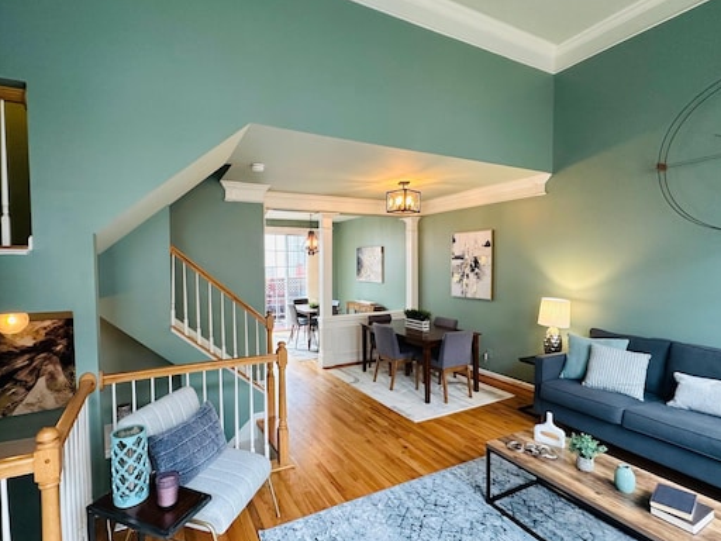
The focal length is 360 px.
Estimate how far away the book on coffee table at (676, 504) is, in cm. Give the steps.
Edge pixels: (651, 493), (695, 509)
Physical size ≈ 22.3 cm
Apparent size = √((695 - 651)² + (509 - 493)²) = 47 px
Depth = focal length × physical size / apparent size = 360 × 22.3 / 47 = 170.8 cm
